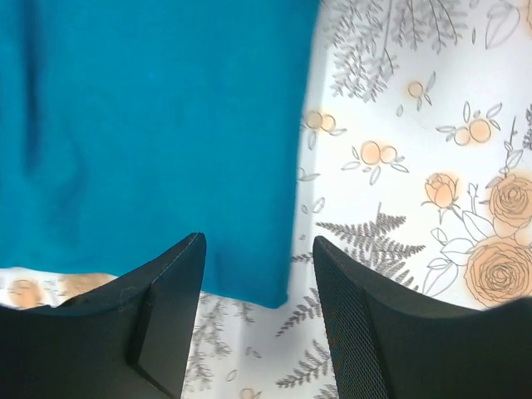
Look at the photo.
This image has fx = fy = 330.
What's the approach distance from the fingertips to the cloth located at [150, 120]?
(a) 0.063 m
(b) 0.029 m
a
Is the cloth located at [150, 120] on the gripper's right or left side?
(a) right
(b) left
b
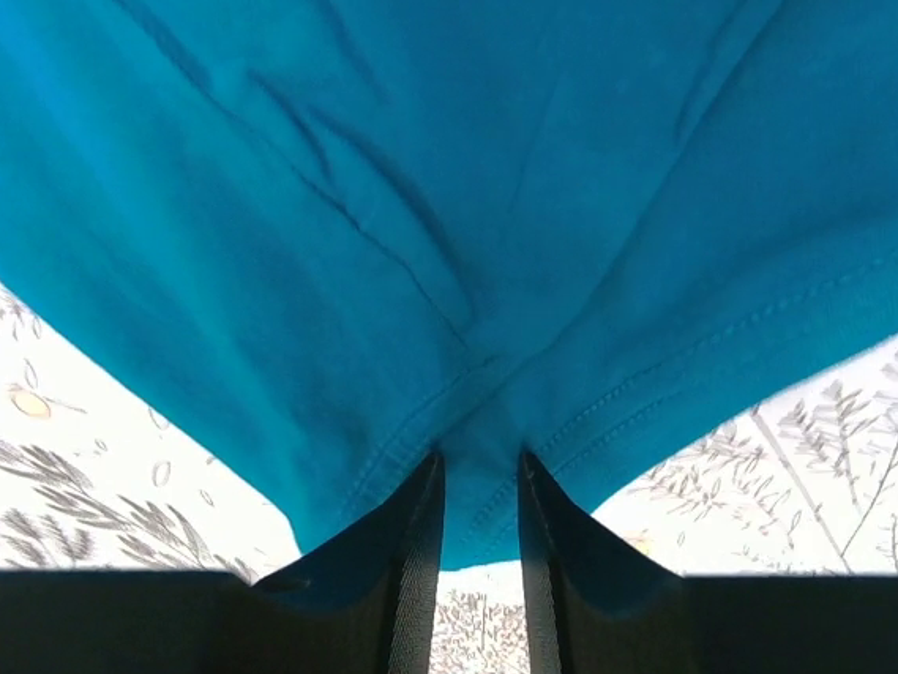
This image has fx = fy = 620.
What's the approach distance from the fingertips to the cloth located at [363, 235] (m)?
0.012 m
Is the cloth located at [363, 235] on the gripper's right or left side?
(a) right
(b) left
b
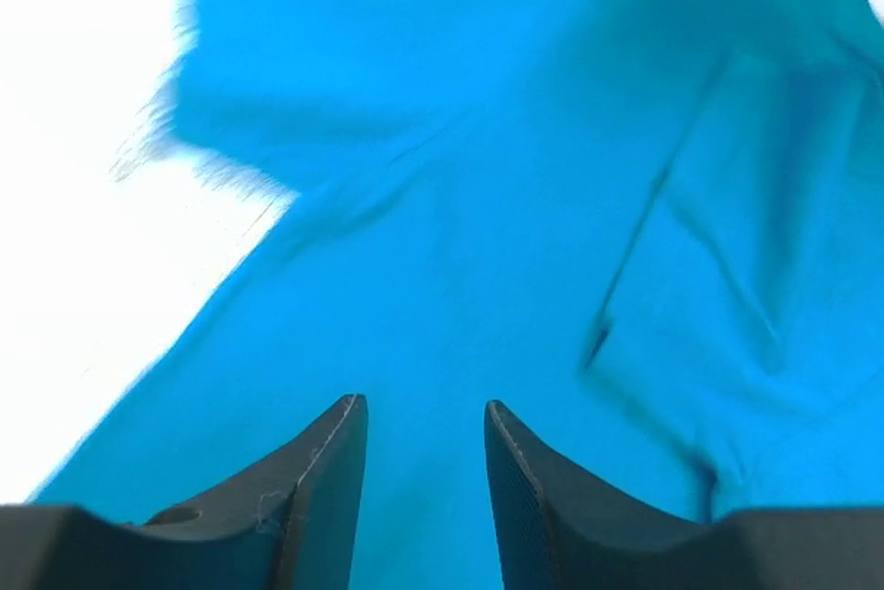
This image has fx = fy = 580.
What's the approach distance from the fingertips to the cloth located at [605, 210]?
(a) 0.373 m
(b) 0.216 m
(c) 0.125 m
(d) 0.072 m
c
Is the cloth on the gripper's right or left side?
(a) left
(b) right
b
